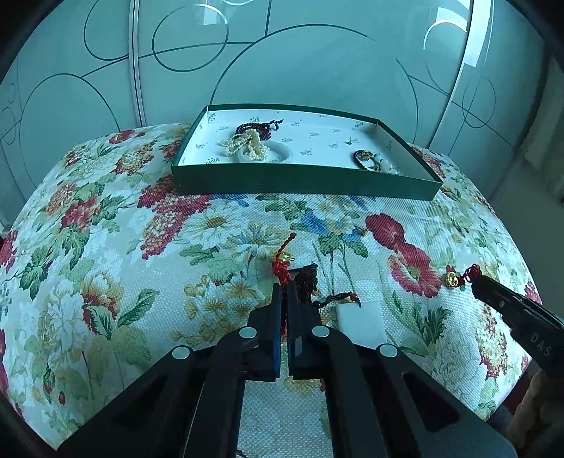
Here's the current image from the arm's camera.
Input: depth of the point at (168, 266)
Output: 0.151 m
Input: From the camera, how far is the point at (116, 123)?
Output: 0.329 m
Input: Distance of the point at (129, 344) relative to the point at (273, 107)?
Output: 0.381 m
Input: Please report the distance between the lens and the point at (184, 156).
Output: 0.213 m
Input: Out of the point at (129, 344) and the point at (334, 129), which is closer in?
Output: The point at (129, 344)
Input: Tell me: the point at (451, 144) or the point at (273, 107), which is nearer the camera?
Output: The point at (273, 107)
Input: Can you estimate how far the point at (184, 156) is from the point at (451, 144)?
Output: 0.736 m
